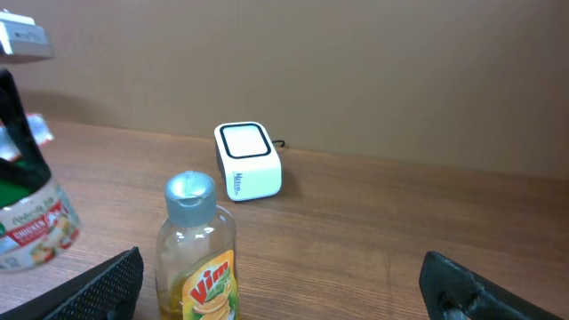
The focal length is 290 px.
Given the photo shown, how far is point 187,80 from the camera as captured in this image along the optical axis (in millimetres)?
620

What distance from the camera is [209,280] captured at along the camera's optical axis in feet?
0.643

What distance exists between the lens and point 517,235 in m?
0.408

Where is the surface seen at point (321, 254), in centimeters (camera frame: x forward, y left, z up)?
(35.7, -4.9, -11.8)

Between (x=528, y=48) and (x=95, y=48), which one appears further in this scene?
(x=95, y=48)

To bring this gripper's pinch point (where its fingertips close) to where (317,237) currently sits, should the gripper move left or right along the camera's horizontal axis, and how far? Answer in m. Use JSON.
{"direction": "right", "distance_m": 0.049}

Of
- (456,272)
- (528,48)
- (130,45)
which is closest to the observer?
(456,272)

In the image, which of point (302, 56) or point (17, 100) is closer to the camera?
point (17, 100)

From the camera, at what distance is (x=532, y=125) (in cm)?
53.1

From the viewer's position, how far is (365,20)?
1.656ft

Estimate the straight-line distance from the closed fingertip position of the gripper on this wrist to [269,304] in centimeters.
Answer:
22.5

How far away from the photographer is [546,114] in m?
0.518

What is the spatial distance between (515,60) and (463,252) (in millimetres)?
356

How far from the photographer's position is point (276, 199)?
0.463 m

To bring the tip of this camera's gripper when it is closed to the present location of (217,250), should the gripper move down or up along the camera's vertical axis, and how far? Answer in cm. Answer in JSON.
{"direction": "down", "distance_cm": 2.7}

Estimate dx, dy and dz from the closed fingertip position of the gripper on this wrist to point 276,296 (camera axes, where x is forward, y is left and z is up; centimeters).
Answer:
(20.5, 0.5, -10.8)

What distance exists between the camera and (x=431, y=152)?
59.1cm

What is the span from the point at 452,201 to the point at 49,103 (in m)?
0.925

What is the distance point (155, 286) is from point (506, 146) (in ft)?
2.118

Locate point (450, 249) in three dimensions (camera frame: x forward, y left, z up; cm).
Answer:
(37.7, -22.2, -11.8)

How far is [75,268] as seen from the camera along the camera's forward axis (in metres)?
0.318

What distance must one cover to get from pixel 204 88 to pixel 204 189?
0.485 metres

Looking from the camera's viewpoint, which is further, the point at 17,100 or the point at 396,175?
the point at 396,175

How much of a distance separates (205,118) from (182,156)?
112 mm

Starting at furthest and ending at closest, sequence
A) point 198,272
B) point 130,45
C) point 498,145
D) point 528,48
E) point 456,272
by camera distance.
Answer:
point 130,45, point 498,145, point 528,48, point 198,272, point 456,272

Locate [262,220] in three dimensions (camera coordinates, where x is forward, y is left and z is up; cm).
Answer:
(41.4, 2.7, -8.7)

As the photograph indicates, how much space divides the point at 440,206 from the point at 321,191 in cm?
19.4
